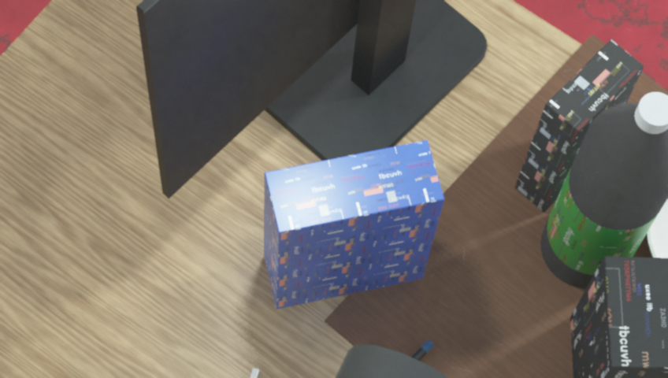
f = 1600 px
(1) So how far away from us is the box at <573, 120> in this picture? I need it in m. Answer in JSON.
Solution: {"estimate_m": 1.42}
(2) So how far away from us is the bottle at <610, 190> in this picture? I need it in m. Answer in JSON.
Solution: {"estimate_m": 1.35}
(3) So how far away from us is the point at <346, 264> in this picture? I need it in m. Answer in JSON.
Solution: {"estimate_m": 1.47}
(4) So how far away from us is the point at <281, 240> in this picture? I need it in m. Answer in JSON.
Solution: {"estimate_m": 1.37}
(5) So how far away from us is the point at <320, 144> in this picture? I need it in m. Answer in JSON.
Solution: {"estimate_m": 1.60}
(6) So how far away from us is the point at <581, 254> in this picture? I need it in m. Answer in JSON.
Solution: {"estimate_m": 1.49}
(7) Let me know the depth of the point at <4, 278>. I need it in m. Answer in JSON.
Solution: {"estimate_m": 1.54}
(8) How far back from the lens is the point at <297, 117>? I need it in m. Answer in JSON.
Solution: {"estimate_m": 1.61}
